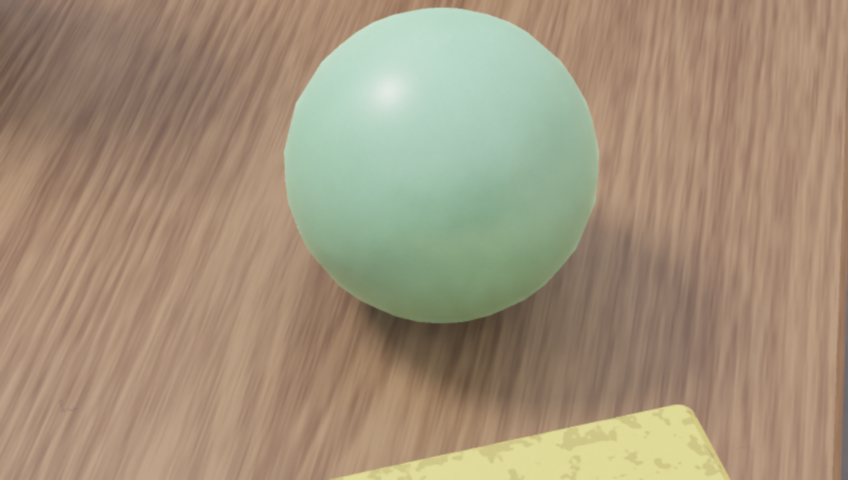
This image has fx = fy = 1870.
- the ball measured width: 6.5 centimeters.
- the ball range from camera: 36.5 centimeters.
